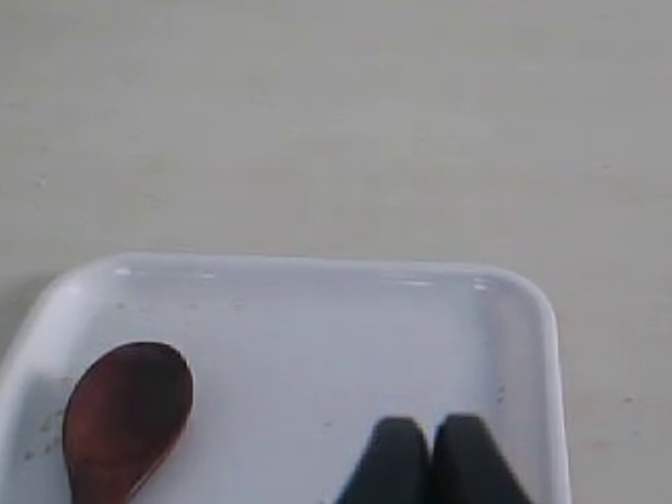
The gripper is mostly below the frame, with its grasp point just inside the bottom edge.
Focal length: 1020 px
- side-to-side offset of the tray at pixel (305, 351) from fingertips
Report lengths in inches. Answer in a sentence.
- Seen from the wrist camera, the tray at pixel (305, 351) is offset from the fingertips by 1.9 inches to the left.
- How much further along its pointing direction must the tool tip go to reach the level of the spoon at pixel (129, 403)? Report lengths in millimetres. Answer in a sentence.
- Moving straight along its axis, the tool tip reaches the level of the spoon at pixel (129, 403) after 195 millimetres.
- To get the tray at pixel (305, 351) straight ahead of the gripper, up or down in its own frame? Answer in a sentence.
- In gripper coordinates, the vertical direction toward the tray at pixel (305, 351) is down.
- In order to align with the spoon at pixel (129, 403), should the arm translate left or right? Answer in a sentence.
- To reach the spoon at pixel (129, 403), the hand has to go left.
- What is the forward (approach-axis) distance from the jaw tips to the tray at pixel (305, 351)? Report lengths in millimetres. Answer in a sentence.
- The gripper's remaining advance to be level with the tray at pixel (305, 351) is 236 millimetres.
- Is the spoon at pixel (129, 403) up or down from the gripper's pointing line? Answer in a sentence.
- In the gripper's frame, the vertical direction toward the spoon at pixel (129, 403) is down.
